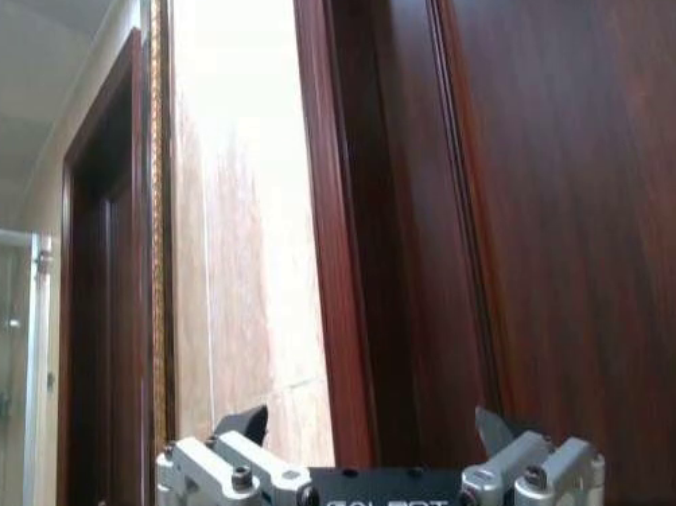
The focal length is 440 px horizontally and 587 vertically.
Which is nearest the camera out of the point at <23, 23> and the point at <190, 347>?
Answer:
The nearer one is the point at <190, 347>.
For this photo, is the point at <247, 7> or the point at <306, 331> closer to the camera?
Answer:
The point at <306, 331>.
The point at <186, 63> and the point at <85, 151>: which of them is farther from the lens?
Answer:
The point at <85, 151> sits farther back.
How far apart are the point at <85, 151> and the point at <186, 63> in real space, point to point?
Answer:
Somewhere around 431 millimetres.
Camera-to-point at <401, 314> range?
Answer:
It's about 697 millimetres away.
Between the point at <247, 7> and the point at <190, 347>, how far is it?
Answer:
575 millimetres
